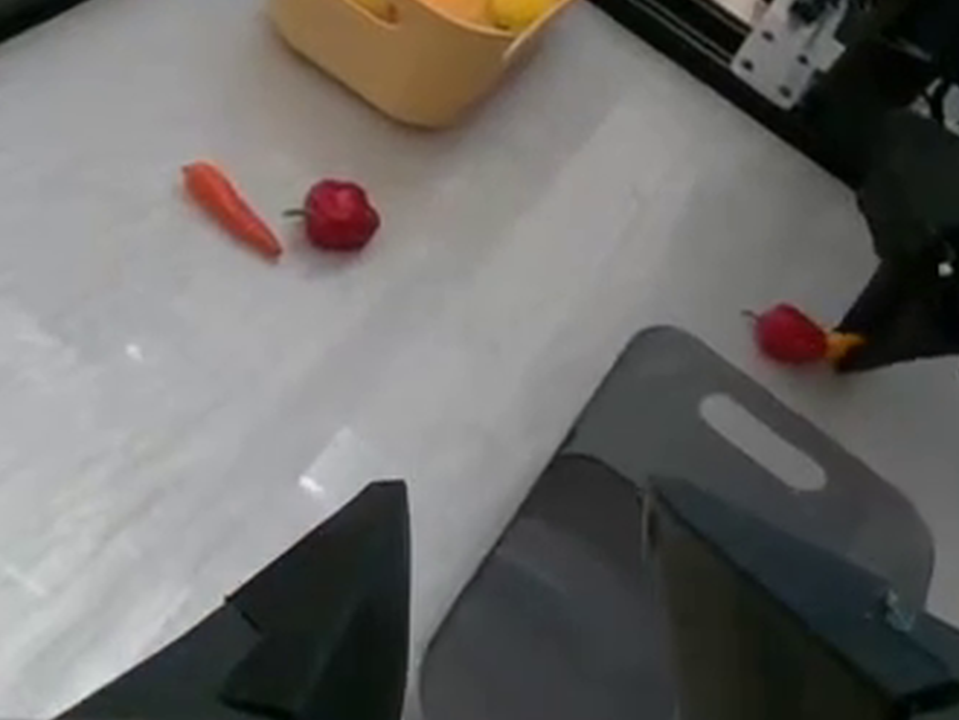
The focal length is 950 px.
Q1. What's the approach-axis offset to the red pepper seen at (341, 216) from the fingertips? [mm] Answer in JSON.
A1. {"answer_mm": 324}

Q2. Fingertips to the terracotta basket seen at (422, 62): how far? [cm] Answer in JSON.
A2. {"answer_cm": 38.8}

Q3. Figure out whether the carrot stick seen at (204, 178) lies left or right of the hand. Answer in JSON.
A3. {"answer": "left"}

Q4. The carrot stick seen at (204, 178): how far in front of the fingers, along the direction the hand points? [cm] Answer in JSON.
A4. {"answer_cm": 32.8}

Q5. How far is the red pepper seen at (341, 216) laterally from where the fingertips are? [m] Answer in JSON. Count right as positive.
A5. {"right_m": -0.053}

